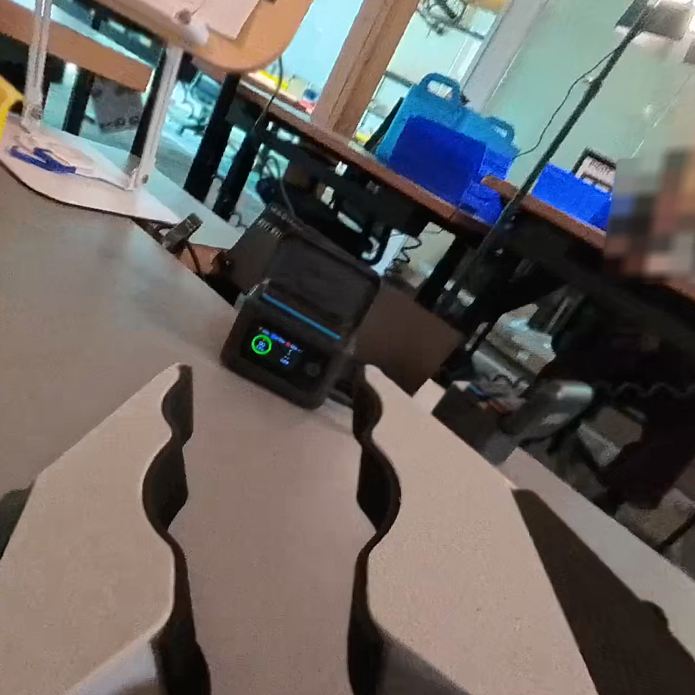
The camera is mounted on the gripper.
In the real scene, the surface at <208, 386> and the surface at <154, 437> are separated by 244 millimeters, point to point.
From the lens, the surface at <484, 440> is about 407 millimeters away.
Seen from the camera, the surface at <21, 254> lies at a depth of 362 millimeters.
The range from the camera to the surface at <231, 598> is 205 millimeters.
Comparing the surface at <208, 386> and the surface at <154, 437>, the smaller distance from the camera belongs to the surface at <154, 437>.
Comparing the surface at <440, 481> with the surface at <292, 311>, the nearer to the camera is the surface at <440, 481>.
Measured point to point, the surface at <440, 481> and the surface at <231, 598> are 144 millimeters apart.
